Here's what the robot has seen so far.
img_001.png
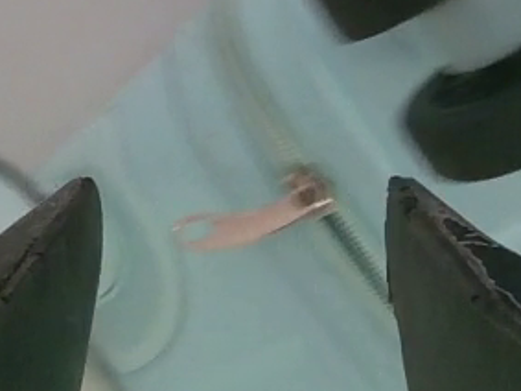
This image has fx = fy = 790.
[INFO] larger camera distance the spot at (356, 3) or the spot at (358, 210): the spot at (358, 210)
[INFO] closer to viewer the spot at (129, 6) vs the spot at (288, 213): the spot at (288, 213)
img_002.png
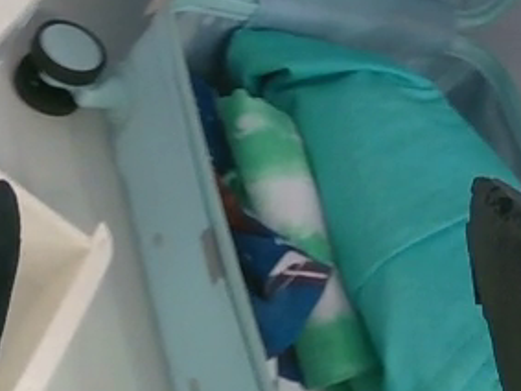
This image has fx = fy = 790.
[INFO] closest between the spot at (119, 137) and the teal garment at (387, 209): the teal garment at (387, 209)
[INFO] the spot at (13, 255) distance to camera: 146 mm
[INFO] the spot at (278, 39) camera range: 592 mm
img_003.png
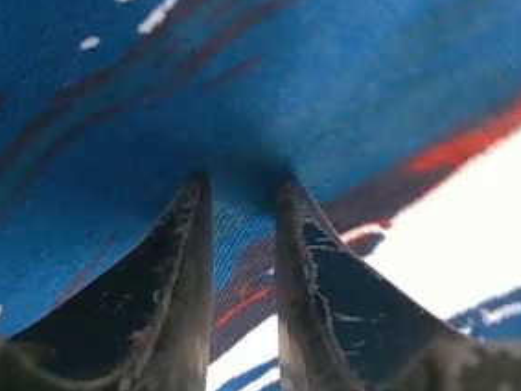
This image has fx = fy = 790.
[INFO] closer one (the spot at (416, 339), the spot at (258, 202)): the spot at (416, 339)
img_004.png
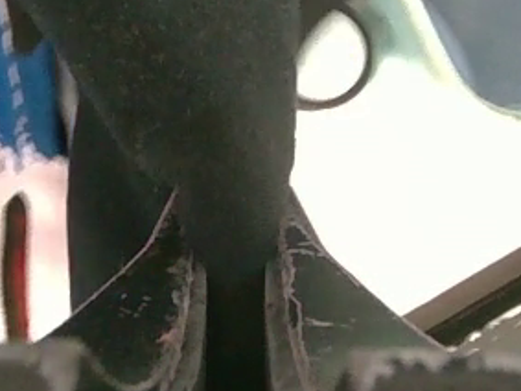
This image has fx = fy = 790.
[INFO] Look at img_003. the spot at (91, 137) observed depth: 126 mm
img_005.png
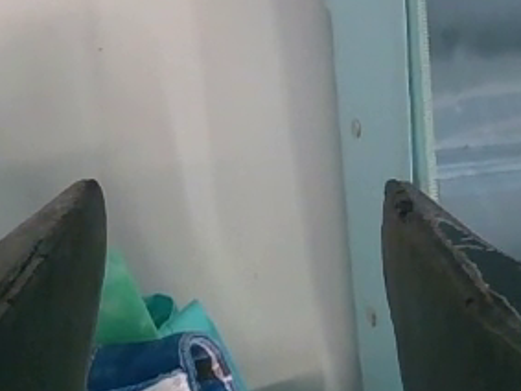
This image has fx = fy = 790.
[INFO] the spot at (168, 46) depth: 407 mm
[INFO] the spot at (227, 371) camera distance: 275 mm
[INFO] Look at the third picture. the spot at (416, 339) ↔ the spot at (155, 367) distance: 26 mm
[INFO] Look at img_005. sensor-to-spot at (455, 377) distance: 99 mm
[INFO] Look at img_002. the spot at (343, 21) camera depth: 652 mm
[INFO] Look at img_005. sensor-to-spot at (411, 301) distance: 122 mm
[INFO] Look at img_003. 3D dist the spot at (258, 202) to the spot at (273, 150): 12 mm
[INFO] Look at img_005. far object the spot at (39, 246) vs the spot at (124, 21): the spot at (124, 21)
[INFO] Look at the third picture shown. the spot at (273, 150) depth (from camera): 136 mm
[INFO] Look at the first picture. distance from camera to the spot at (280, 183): 220 mm
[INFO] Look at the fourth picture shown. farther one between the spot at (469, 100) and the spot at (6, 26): the spot at (469, 100)
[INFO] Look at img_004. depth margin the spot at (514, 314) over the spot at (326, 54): 98 mm
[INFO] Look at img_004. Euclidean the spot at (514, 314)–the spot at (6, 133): 329 mm
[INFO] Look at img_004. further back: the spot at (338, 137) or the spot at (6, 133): the spot at (338, 137)
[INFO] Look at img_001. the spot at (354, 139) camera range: 210 mm
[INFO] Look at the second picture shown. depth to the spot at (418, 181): 522 mm
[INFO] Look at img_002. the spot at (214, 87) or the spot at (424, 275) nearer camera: the spot at (424, 275)
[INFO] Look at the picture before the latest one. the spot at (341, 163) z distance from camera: 451 mm
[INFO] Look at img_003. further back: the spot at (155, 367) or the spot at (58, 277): the spot at (58, 277)
